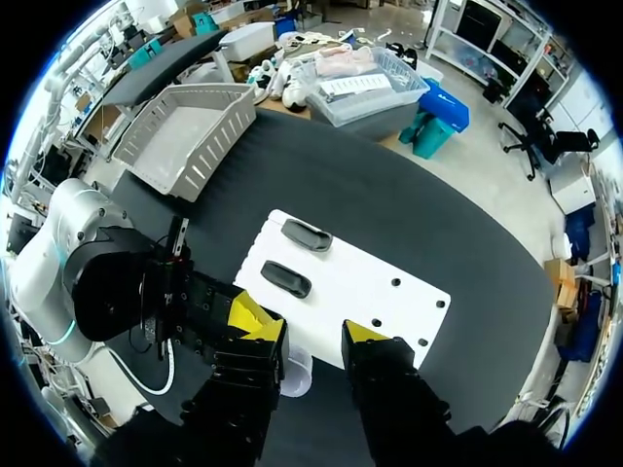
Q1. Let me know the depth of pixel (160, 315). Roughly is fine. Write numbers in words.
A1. Five inches.

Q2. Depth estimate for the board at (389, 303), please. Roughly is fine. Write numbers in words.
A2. Ten inches.

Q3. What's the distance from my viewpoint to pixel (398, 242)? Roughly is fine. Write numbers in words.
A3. Eleven inches.

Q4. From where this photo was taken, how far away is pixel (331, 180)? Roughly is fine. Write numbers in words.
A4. Twelve inches.

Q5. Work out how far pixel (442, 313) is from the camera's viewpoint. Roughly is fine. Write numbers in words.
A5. Ten inches.

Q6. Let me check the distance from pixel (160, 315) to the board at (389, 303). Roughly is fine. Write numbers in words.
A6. Ten inches.

